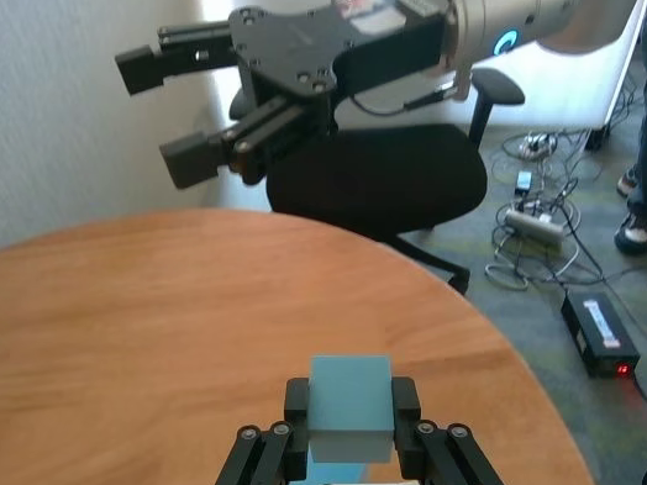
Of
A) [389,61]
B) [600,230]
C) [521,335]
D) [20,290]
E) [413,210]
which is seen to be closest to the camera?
[389,61]

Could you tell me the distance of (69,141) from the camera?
714 mm

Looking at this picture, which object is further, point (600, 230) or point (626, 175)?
point (626, 175)

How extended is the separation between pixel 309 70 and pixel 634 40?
1442 millimetres

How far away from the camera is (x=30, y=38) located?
632 mm

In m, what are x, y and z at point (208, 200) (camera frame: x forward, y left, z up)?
(1.244, 0.295, 0.106)

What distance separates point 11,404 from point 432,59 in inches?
13.59

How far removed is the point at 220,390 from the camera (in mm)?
320

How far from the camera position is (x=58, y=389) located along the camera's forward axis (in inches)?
13.00

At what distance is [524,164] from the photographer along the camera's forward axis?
200.2cm

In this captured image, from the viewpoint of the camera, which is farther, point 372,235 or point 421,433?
point 372,235

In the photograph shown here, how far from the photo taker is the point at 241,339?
1.167ft

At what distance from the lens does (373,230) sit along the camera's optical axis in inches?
44.67

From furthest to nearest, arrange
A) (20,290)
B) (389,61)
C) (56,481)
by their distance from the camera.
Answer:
(20,290) > (56,481) > (389,61)

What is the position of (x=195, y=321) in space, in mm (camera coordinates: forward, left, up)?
(373, 99, -62)

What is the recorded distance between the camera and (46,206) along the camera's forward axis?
66.7 centimetres

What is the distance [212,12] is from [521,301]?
44.60 inches

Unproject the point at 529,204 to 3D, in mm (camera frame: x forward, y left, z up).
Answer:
(1712, -723, 133)

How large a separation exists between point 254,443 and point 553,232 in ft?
5.173

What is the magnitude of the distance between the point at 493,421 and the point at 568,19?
0.238 meters

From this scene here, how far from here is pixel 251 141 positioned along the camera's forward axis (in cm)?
18.6

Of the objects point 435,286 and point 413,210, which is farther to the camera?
point 413,210

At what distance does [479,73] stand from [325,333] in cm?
107.8
